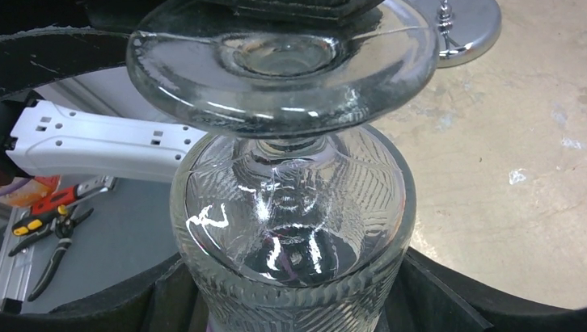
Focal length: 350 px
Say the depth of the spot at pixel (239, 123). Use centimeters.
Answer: 5.9
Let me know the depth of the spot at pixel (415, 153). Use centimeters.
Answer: 43.6
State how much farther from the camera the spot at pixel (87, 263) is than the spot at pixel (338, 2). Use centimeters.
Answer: 48.8
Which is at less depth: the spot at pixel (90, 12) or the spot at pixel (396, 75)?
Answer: spot at pixel (396, 75)
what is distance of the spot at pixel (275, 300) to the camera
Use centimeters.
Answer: 7.6
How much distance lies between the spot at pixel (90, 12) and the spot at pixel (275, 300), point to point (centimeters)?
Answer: 8.6
